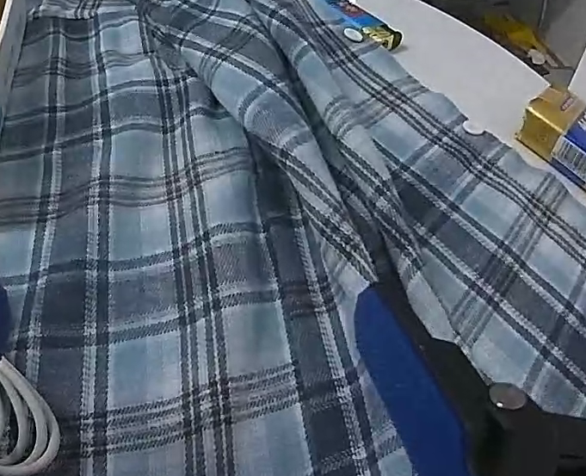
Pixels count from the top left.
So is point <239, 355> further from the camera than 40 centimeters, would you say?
no
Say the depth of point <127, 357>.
17.8 centimeters
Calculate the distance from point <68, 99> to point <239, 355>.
16.9 centimeters
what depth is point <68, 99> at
25.6 centimeters
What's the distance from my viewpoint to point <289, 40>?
24.7 centimeters
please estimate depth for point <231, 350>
18.4 centimeters
